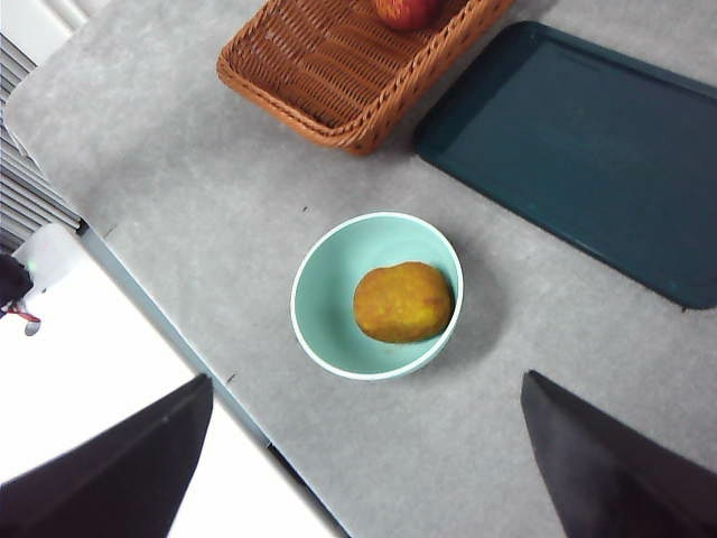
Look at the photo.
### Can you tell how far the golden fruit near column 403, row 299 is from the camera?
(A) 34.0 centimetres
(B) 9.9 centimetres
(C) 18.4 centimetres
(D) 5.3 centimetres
(A)

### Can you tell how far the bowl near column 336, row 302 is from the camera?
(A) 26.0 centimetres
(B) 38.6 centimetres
(B)

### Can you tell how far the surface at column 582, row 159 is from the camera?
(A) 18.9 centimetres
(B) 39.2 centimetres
(B)

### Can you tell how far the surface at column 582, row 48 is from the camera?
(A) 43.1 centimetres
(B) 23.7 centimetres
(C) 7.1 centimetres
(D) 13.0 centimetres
(A)

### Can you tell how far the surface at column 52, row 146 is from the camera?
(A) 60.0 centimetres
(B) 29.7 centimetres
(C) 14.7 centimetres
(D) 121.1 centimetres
(A)

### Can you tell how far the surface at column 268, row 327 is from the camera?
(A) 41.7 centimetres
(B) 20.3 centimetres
(A)

